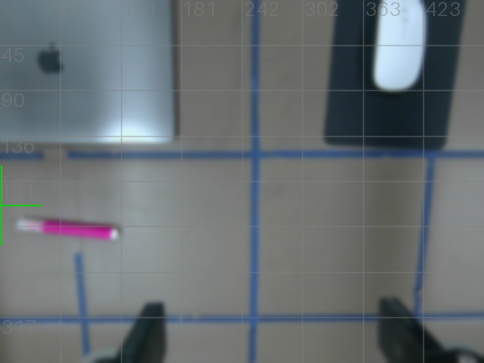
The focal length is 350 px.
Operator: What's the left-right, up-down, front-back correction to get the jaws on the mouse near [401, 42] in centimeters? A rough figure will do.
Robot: 18 cm right, 20 cm up and 29 cm forward
